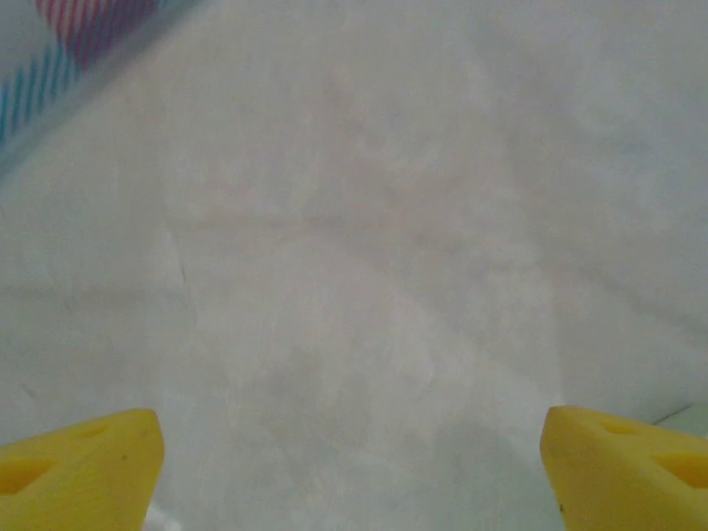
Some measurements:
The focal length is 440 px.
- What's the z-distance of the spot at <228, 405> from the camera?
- 254 millimeters
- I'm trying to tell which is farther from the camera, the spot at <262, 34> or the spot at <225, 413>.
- The spot at <262, 34>
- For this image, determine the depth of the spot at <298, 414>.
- 257 millimeters
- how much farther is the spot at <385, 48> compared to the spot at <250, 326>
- 56 millimeters
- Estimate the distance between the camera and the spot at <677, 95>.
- 340 millimeters
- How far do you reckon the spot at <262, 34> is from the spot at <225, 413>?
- 262 millimeters
